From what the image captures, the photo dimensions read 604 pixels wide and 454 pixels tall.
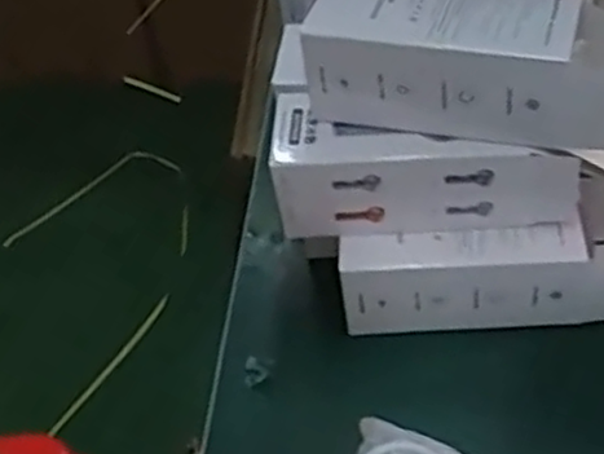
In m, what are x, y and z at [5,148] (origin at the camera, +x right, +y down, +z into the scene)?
(-0.637, -0.173, 1.992)

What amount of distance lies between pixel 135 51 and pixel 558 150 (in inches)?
59.85

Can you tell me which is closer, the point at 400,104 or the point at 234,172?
the point at 400,104

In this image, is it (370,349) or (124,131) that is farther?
(124,131)

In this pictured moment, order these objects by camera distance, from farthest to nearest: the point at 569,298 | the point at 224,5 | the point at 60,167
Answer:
the point at 60,167 > the point at 224,5 > the point at 569,298

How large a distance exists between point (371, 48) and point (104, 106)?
1.51 m

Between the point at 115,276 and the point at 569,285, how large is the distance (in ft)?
4.86

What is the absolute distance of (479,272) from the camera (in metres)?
0.57

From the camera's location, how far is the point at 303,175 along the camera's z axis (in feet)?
1.86

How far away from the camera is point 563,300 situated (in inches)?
23.30

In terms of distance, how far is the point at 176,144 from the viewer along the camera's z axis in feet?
6.24

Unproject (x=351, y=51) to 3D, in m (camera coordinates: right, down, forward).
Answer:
(0.029, -0.105, 0.526)

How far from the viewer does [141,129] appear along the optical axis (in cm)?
193.1

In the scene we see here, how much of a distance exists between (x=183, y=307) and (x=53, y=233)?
1.100 ft

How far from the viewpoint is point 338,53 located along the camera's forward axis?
53.1 cm

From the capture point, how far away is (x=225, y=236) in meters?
1.86

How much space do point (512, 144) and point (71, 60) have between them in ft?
5.12

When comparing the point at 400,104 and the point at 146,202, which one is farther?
the point at 146,202

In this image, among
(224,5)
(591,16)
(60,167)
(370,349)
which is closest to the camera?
(591,16)

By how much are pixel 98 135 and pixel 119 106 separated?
3.02 inches

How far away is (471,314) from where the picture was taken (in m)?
0.61

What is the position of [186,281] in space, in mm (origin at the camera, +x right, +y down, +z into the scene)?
(-235, 110, 1891)

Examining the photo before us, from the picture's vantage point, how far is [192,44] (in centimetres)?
187.4
